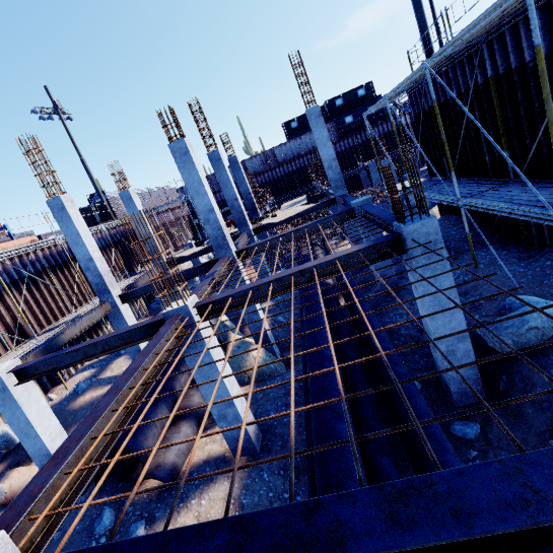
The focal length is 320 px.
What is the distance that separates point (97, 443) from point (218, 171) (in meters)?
13.5

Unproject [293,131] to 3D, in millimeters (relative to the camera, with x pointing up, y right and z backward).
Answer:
(20108, 2321, -44017)

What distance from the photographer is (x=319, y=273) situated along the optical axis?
6565 millimetres

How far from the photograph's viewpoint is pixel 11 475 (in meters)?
9.96

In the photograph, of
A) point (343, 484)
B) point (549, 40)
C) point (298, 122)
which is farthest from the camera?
point (298, 122)

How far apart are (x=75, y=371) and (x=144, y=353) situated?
1458cm

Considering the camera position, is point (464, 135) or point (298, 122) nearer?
point (464, 135)

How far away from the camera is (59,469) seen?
10.4ft

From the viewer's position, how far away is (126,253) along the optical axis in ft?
79.5

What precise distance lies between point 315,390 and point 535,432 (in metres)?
3.74

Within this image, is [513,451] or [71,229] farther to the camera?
[71,229]

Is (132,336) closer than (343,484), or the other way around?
(343,484)

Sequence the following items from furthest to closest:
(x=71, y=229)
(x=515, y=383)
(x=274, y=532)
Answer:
1. (x=71, y=229)
2. (x=515, y=383)
3. (x=274, y=532)

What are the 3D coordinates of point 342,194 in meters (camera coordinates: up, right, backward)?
(3.96, 3.11, -15.43)

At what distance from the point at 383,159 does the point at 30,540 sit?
26.2 meters

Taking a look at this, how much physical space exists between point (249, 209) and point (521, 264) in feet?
48.4

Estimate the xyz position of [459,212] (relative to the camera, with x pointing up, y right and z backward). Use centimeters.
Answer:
(272, 759, -1377)

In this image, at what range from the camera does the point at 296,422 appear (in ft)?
27.0

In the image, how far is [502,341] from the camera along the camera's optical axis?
9.04 feet

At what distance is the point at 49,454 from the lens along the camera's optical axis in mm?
8055

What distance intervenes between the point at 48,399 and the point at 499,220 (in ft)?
63.7

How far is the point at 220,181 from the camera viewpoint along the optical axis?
15.5 m

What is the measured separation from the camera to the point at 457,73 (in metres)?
10.6
